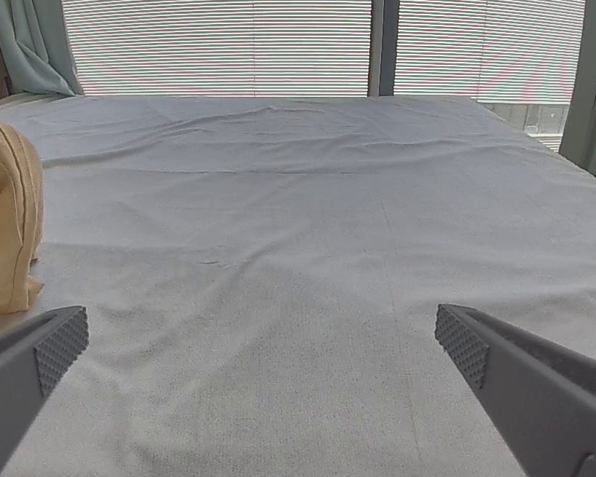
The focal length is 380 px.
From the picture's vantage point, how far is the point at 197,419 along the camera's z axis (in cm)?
36.2

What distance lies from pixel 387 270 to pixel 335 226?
13.4 centimetres

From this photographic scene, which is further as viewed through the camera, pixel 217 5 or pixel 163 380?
pixel 217 5

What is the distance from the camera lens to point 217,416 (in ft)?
1.203

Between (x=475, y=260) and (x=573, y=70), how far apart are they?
1.474 meters

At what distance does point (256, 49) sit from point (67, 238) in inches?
44.04

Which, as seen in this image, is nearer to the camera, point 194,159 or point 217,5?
point 194,159

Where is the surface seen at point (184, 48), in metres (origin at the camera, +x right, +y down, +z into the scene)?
(-0.452, -0.738, 1.321)

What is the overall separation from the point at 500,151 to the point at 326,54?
32.50 inches

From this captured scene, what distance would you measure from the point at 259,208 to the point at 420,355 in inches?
14.84

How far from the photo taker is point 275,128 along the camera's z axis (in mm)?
1039

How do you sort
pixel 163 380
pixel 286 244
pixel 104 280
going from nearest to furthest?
pixel 163 380
pixel 104 280
pixel 286 244

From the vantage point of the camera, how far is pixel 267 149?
0.910 m

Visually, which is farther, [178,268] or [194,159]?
[194,159]

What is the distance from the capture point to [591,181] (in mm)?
783

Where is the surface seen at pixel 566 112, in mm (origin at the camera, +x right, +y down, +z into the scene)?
(1270, -497, 1502)

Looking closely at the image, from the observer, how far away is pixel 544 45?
1.324 metres

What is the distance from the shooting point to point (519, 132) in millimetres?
1068

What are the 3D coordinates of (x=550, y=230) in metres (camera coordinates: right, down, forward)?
(0.452, 0.010, 0.628)

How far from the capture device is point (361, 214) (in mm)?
676

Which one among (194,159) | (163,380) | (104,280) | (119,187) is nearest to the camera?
(163,380)

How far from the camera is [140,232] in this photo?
0.601 m

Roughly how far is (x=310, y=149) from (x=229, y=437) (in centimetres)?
70.2
